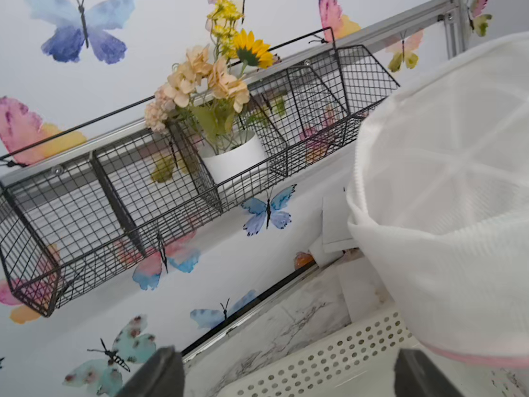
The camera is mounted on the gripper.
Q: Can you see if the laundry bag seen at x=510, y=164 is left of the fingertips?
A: No.
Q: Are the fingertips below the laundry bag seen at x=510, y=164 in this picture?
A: Yes.
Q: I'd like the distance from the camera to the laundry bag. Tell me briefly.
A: Estimated at 158 millimeters.
